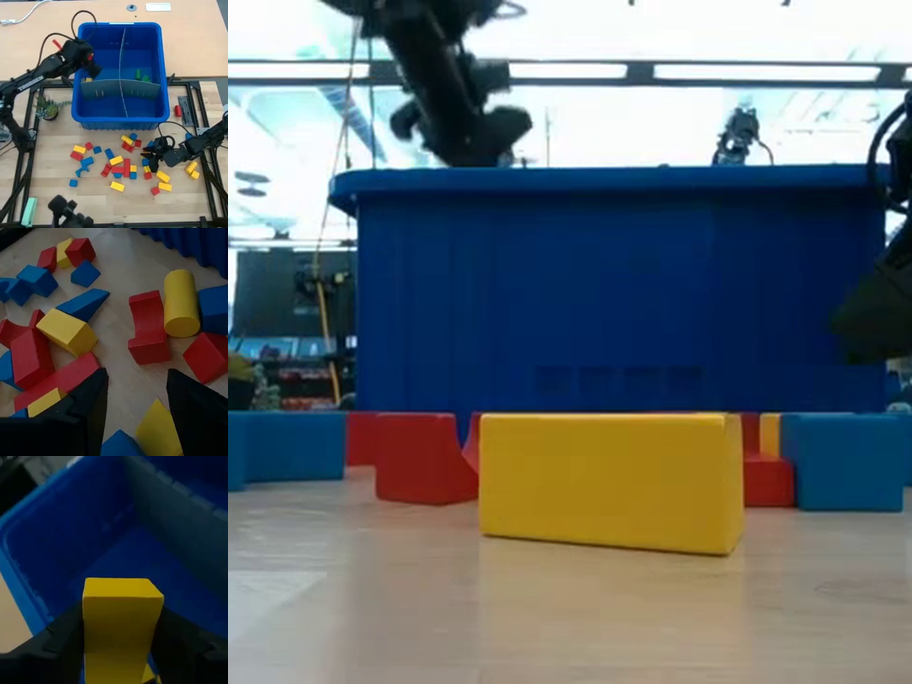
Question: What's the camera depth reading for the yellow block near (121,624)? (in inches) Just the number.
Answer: 3.5

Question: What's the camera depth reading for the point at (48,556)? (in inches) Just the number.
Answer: 14.9

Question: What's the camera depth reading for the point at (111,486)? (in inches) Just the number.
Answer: 14.8

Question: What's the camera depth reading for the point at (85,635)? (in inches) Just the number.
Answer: 3.5

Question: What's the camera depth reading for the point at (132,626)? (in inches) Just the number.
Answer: 3.5

